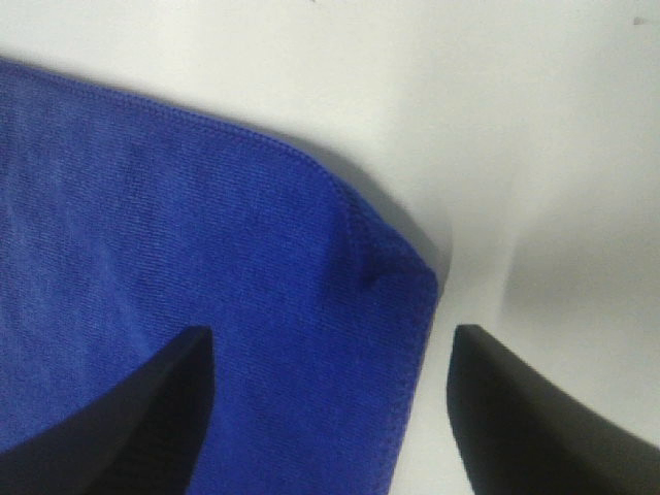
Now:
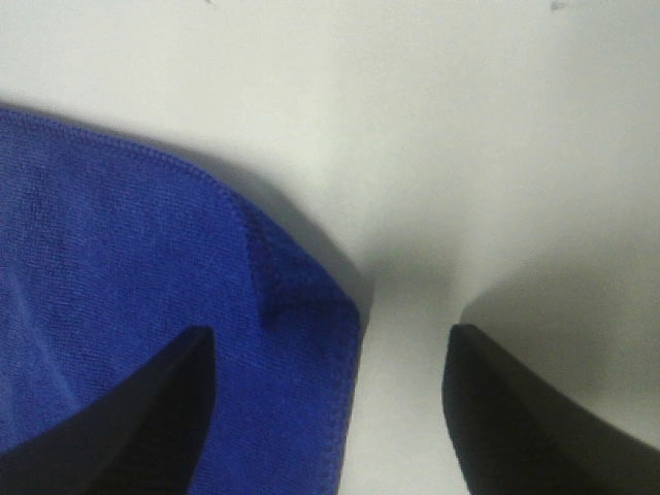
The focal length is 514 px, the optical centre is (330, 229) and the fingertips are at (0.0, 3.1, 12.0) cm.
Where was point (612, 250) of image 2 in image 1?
out of view
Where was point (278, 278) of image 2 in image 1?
[376, 248]
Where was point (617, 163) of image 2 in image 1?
out of view
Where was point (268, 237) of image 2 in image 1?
[364, 212]
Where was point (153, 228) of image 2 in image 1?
[244, 202]
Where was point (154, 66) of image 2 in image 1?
[256, 57]
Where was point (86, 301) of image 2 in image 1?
[170, 267]
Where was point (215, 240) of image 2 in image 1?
[303, 215]
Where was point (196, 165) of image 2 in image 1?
[294, 147]
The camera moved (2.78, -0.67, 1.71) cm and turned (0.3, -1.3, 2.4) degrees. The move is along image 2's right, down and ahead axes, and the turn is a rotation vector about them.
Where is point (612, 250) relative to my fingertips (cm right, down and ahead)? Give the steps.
Same point in image 1: out of view, so can't triangulate
Depth by eye: about 11.1 cm
Right of the camera = (x - centre x) * depth / focal length = (612 - 330) * 11.1 / 514 = 6.1 cm
Down from the camera = (y - centre y) * depth / focal length = (250 - 229) * 11.1 / 514 = 0.5 cm
Offset = (right, down, depth) - fingertips = (6.1, 0.5, 11.1) - (0.0, 3.1, 12.0) = (6.1, -2.6, -0.9) cm
Is that point where the fingertips would close? no
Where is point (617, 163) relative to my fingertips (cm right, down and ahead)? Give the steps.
Same point in image 1: out of view, so can't triangulate
Depth by eye: about 10.8 cm
Right of the camera = (x - centre x) * depth / focal length = (617 - 330) * 10.8 / 514 = 6.0 cm
Down from the camera = (y - centre y) * depth / focal length = (163 - 229) * 10.8 / 514 = -1.4 cm
Offset = (right, down, depth) - fingertips = (6.0, -1.4, 10.8) - (0.0, 3.1, 12.0) = (6.0, -4.5, -1.2) cm
Is that point where the fingertips would close? no
